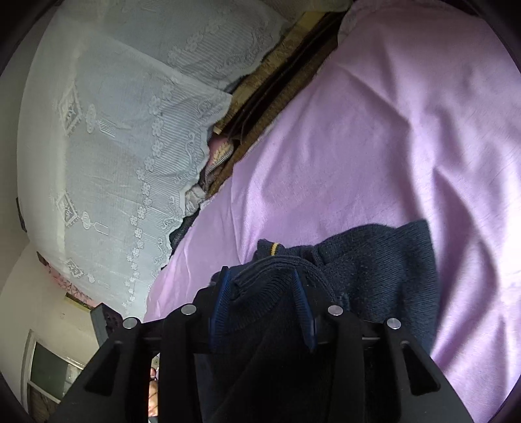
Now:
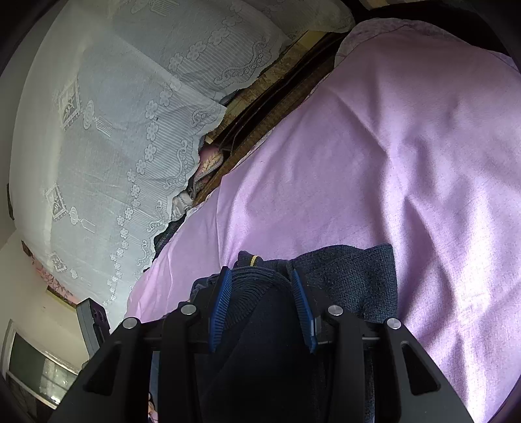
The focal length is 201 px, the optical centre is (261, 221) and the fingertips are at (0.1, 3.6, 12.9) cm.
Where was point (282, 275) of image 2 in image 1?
[309, 262]
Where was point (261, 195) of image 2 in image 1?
[277, 179]
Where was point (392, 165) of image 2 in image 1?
[417, 135]
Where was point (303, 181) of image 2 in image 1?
[321, 160]
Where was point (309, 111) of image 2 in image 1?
[319, 88]
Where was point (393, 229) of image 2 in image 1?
[425, 203]
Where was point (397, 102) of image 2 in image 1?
[411, 71]
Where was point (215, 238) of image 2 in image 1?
[232, 229]
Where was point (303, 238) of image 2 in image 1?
[327, 220]
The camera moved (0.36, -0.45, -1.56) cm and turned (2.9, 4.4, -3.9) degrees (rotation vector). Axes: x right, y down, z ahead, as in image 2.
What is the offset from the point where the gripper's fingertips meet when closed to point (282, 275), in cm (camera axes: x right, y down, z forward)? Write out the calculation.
Match in image 1: (309, 262)
Lens distortion: small
Corrected for the turn = (309, 262) rotated by (-2.9, -4.4, 3.9) degrees = (290, 275)
Disparity in x = 290 - 282 = 8 px, too small to triangulate
Depth by eye ≈ 14.8 cm
Right of the camera = (x - centre x) * depth / focal length = (282 - 261) * 14.8 / 201 = 1.5 cm
Down from the camera = (y - centre y) * depth / focal length = (275 - 221) * 14.8 / 201 = 4.0 cm
From the fingertips = (right, down, depth) - fingertips = (1.5, 4.0, 14.8) - (0.1, 3.6, 12.9) = (1.4, 0.4, 1.9) cm
Is that point where the fingertips would close? no
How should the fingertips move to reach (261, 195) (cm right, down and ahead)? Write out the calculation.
Match in image 1: (277, 179)
Lens distortion: small
Corrected for the turn = (277, 179) rotated by (-2.9, -4.4, 3.9) degrees = (264, 190)
Disparity in y = 190 - 195 = -5 px, too small to triangulate
Depth by eye ≈ 25.4 cm
Right of the camera ≈ -0.1 cm
Down from the camera ≈ -3.4 cm
From the fingertips = (right, down, depth) - fingertips = (-0.1, -3.4, 25.4) - (0.1, 3.6, 12.9) = (-0.2, -7.0, 12.5) cm
Is that point where the fingertips would close? no
